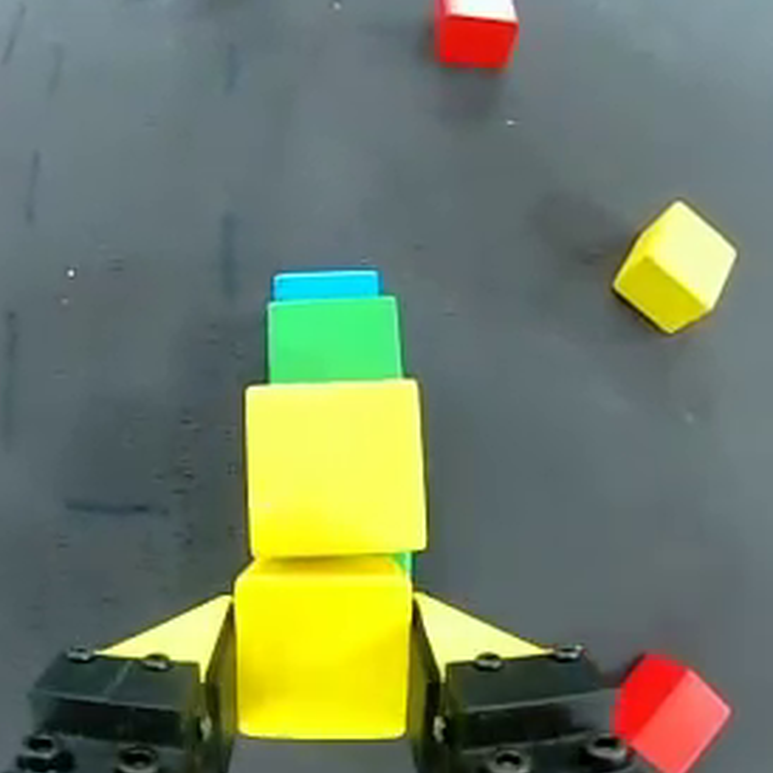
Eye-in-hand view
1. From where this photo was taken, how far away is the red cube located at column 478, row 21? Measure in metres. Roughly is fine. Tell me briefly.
Maybe 0.20 m.
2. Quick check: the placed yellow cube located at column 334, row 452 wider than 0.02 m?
Yes
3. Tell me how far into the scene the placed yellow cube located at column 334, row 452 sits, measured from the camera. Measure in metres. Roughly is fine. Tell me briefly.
The camera is 0.10 m from the placed yellow cube located at column 334, row 452.
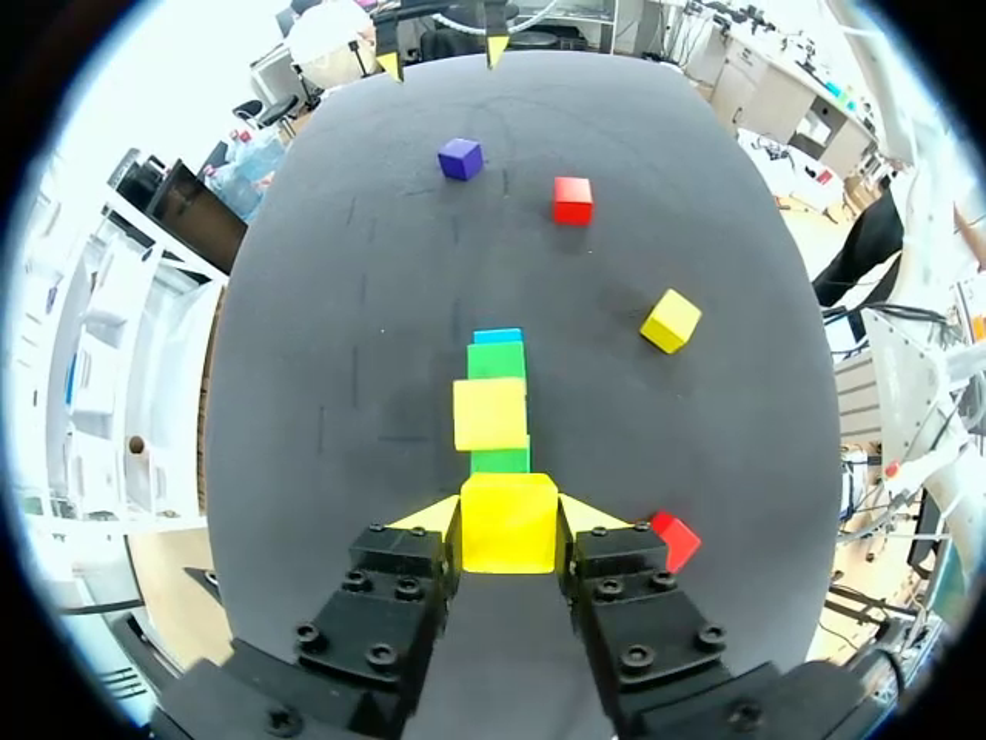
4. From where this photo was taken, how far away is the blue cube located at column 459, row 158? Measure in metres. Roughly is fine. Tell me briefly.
Maybe 0.25 m.
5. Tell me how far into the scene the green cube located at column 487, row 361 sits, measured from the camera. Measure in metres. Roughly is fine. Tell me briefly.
The camera is 0.17 m from the green cube located at column 487, row 361.
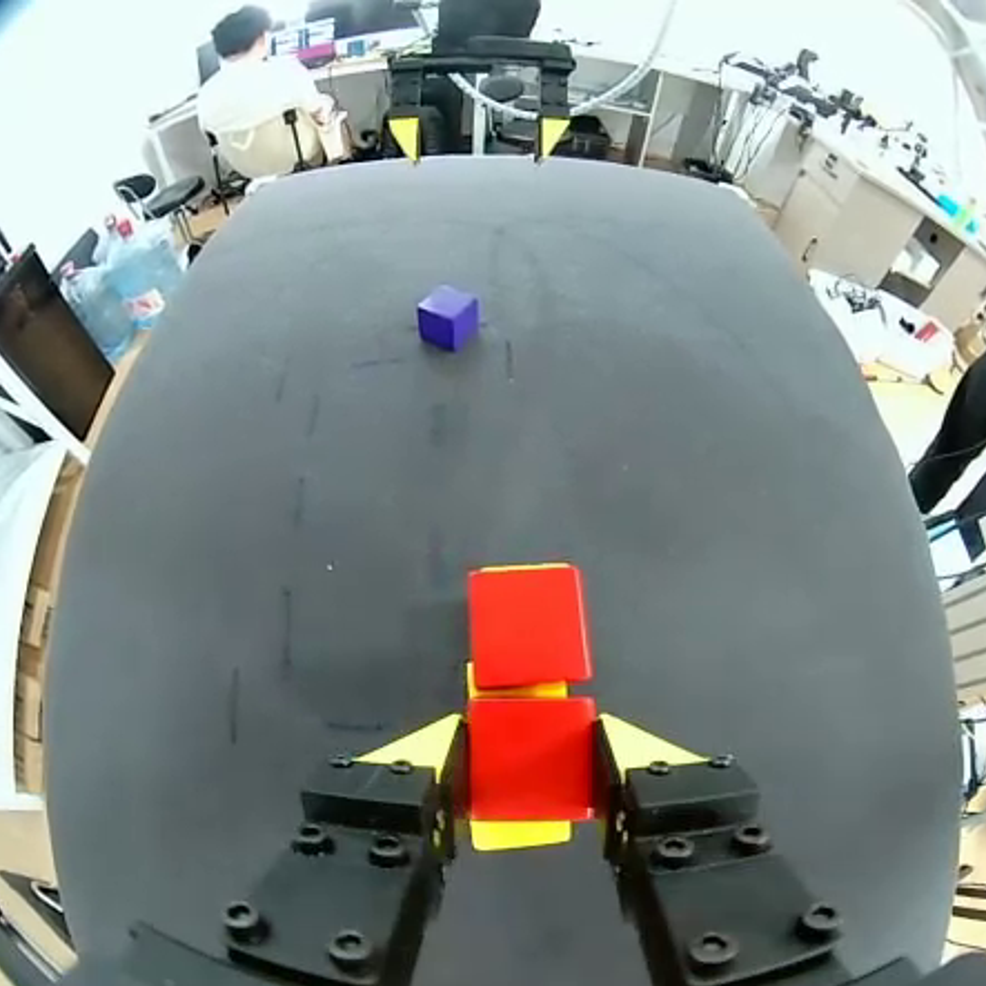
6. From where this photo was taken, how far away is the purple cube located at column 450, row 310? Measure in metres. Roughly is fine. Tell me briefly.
Maybe 0.28 m.
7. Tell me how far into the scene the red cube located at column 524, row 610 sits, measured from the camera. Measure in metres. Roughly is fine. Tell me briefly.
The camera is 0.12 m from the red cube located at column 524, row 610.
